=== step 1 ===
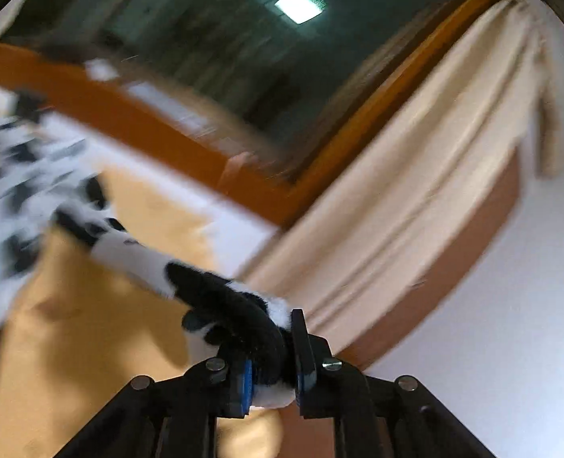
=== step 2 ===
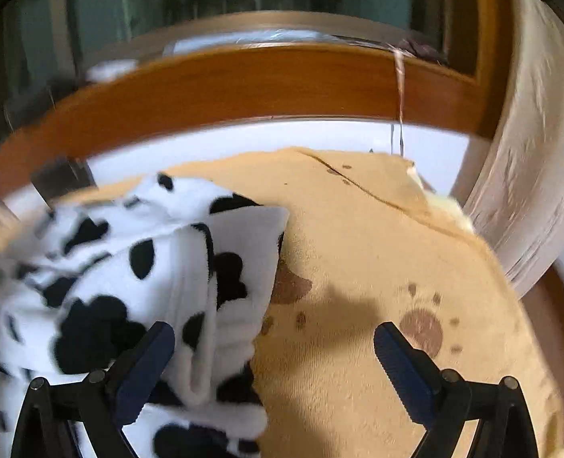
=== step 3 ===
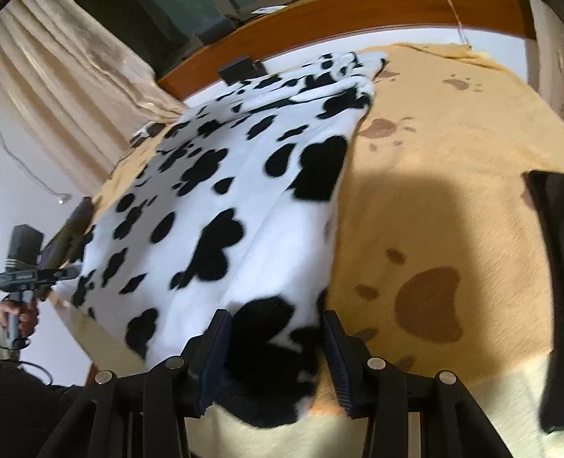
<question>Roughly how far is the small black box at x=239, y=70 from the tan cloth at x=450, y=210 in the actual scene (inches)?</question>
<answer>25.9</answer>
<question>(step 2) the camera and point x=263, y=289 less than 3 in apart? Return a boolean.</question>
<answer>false</answer>
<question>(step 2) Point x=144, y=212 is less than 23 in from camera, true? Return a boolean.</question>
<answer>true</answer>
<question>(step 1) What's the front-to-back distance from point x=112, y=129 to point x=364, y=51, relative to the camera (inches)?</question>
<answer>5.5</answer>
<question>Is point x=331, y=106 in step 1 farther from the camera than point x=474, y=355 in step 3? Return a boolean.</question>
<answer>true</answer>
